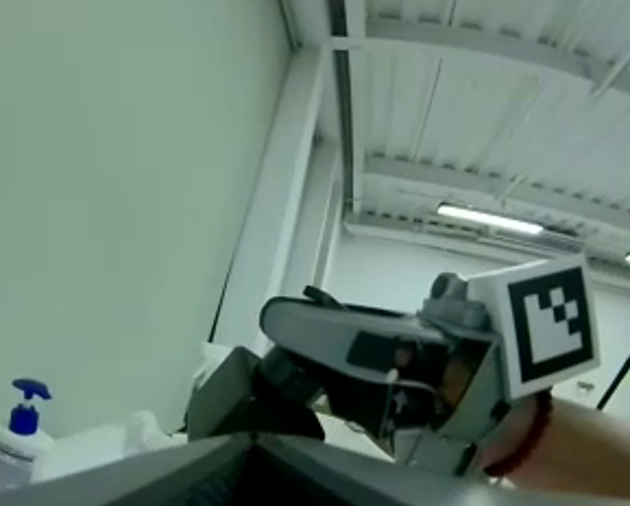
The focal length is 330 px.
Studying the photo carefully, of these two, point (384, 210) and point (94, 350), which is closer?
point (94, 350)

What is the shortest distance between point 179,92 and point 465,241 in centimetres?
395.7

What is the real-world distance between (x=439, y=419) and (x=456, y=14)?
223.2 cm

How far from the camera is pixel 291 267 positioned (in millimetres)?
2442

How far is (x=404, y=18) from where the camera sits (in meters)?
1.772

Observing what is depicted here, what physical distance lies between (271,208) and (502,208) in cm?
289.7

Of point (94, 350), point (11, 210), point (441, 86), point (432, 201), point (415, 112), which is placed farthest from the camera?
point (432, 201)

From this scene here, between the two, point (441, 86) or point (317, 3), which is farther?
point (441, 86)

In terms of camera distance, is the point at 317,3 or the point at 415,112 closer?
the point at 317,3

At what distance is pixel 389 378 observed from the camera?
0.171 metres

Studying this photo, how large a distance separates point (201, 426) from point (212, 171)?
1.035m

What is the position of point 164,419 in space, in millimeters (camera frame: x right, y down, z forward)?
(-533, 613, 1027)

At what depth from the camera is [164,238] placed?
0.877 metres

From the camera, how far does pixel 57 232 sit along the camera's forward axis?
0.500 meters

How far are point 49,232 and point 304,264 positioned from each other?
6.598 feet

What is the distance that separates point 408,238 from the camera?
4196mm

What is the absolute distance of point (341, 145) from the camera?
2.757 meters

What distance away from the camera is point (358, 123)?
257.1 centimetres

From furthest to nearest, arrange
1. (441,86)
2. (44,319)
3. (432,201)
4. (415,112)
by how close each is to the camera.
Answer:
(432,201) > (415,112) > (441,86) > (44,319)

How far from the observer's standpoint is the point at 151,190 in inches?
30.56

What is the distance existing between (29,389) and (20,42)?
518 mm

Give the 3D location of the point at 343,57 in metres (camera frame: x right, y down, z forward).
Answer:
(0.224, -1.317, 2.088)

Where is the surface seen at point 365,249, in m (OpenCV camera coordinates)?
(0.652, -0.045, 4.315)
